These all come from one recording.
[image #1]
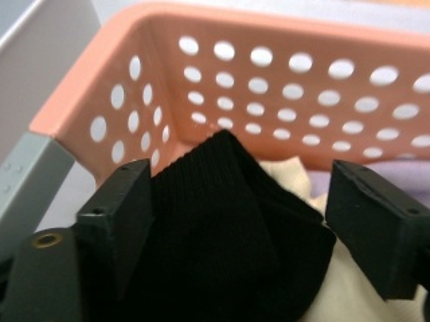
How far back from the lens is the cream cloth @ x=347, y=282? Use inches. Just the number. 3.7
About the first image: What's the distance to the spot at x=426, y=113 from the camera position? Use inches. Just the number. 4.4
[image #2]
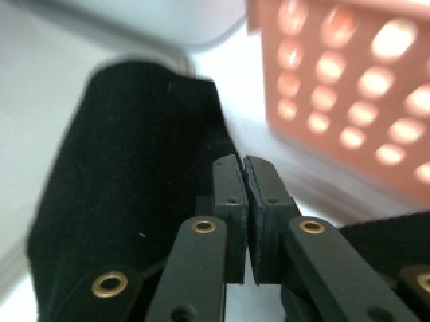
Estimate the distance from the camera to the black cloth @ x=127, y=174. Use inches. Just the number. 5.0
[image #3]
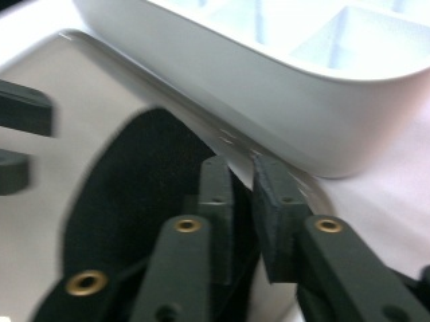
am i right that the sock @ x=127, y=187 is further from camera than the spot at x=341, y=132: Yes
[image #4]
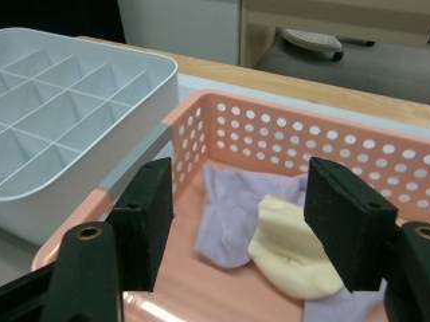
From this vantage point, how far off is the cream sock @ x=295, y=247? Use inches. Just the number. 9.0
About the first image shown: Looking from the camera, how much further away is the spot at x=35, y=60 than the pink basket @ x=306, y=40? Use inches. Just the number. 1.1
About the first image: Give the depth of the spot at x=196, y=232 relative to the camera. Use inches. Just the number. 3.5
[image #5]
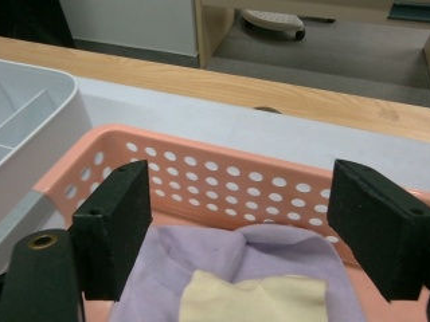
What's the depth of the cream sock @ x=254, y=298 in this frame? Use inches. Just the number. 6.4
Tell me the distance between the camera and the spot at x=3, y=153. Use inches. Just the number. 9.4
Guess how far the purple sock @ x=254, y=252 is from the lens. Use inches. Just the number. 8.5
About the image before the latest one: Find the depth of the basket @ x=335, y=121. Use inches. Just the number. 9.6
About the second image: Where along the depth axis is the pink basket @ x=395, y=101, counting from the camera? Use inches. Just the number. 3.6
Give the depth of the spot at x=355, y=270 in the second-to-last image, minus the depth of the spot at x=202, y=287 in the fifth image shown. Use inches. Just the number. -3.7
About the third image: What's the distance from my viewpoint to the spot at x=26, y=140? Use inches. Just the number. 8.5
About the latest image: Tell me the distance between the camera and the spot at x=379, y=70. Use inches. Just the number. 57.8
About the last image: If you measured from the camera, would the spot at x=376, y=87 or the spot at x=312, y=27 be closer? spot at x=376, y=87
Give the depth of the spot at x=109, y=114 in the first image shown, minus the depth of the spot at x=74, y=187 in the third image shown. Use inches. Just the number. -3.1
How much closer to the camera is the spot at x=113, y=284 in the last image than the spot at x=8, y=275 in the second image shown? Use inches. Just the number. 2.4
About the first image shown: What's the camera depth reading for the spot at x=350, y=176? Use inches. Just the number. 3.3
